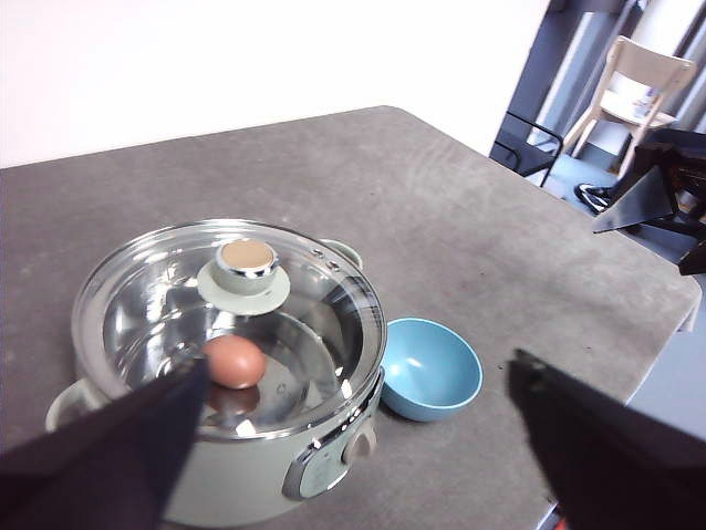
The chair at x=641, y=83 appears at a camera distance of 260 centimeters.
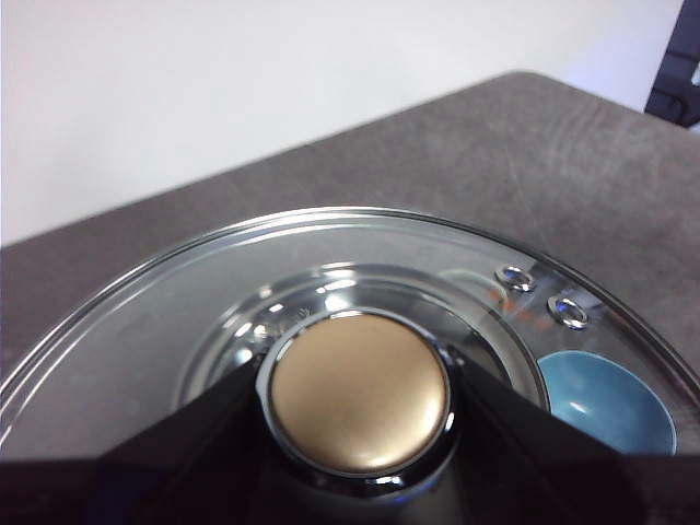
The point at x=164, y=153 appears at a camera distance of 73 centimeters.
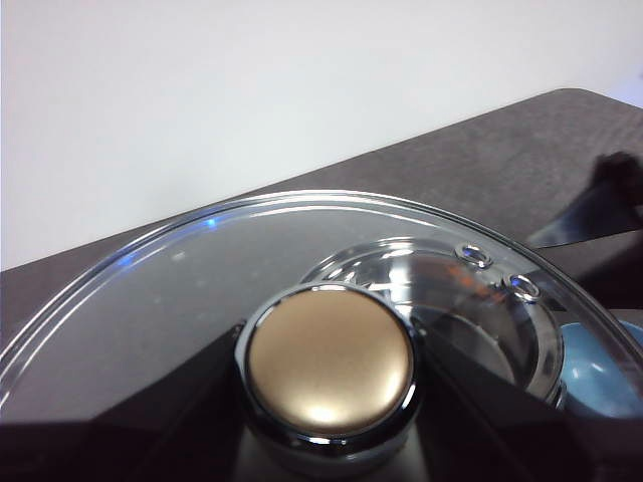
The lid at x=332, y=367 appears at a camera distance of 10 centimeters.
